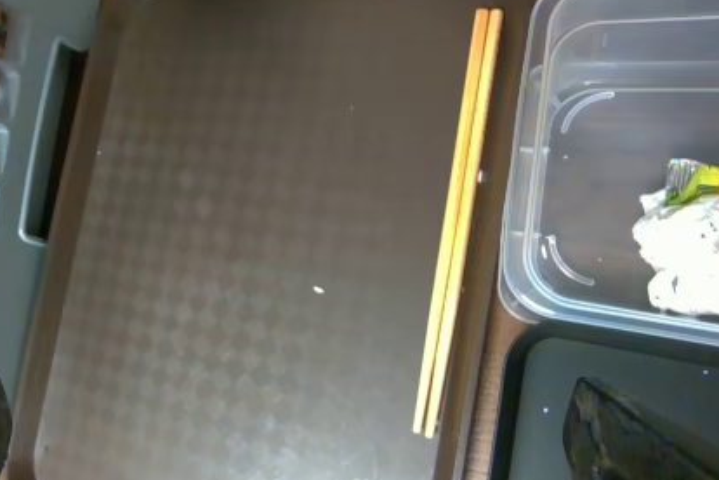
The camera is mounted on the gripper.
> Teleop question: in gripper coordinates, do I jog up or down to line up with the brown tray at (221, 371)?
down
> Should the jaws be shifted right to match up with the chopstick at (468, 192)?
yes
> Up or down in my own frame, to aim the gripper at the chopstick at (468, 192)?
down
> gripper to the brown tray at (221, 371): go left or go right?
left
